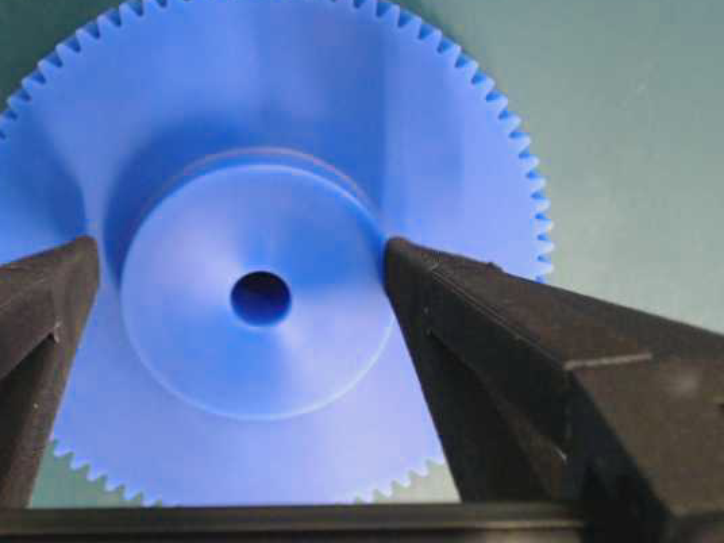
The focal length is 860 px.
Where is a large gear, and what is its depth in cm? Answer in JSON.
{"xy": [242, 137], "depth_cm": 16.6}
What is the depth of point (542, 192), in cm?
18.4
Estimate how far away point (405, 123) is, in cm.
16.7
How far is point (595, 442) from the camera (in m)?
0.089
